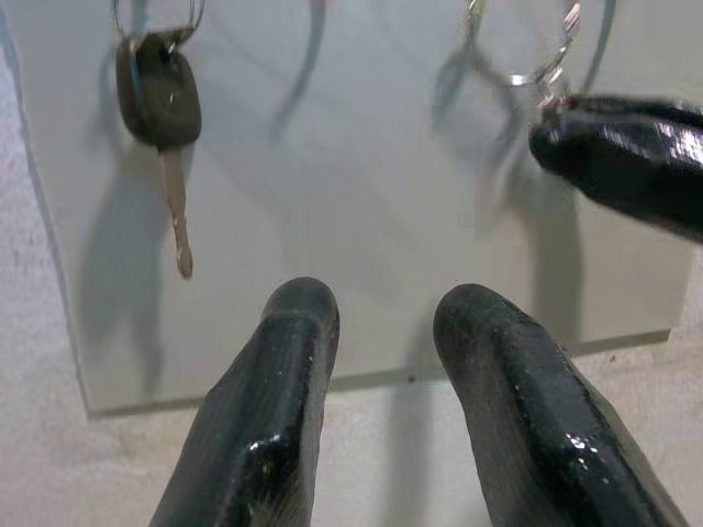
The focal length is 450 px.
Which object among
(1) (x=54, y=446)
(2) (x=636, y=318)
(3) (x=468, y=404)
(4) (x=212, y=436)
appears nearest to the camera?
(4) (x=212, y=436)

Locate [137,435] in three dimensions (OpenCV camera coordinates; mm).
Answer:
(-92, 74, 189)

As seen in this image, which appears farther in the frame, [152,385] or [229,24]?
[152,385]

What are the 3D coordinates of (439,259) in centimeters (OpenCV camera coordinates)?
(3.7, -0.1, 19.8)

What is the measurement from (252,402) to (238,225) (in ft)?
0.40

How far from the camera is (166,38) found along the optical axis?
0.14 m

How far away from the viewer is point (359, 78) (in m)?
0.17

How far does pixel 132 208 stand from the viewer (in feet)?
0.53

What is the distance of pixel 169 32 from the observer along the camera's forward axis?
0.15 metres

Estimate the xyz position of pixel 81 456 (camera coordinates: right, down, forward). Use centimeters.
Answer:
(-11.5, 8.1, 18.7)

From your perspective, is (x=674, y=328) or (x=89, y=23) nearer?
(x=89, y=23)

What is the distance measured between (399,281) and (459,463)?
0.369 feet

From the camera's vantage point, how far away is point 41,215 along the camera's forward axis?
0.516 feet

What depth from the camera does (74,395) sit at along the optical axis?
0.18 m

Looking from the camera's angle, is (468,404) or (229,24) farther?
(229,24)

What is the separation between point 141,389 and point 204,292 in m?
0.05

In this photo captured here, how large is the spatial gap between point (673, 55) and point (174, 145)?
216mm

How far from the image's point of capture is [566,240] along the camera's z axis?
0.21 m

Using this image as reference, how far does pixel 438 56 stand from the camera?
174mm

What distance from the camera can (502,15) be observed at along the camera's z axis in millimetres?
176

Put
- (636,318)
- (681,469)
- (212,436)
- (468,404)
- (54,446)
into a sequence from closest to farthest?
(212,436)
(468,404)
(54,446)
(636,318)
(681,469)

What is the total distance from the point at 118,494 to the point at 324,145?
0.17 metres

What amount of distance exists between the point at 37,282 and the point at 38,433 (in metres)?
0.06
